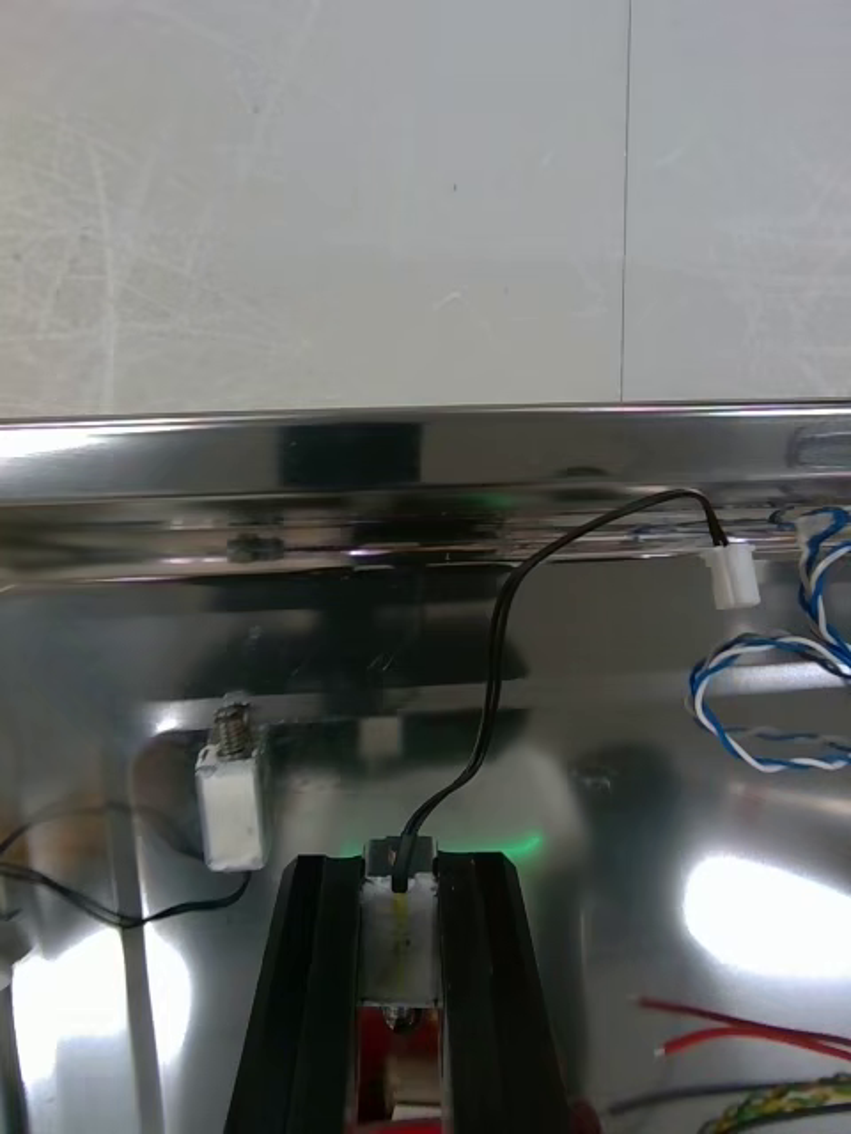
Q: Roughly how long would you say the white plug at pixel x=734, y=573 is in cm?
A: 1.3 cm
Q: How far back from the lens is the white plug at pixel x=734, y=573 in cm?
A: 14.0 cm
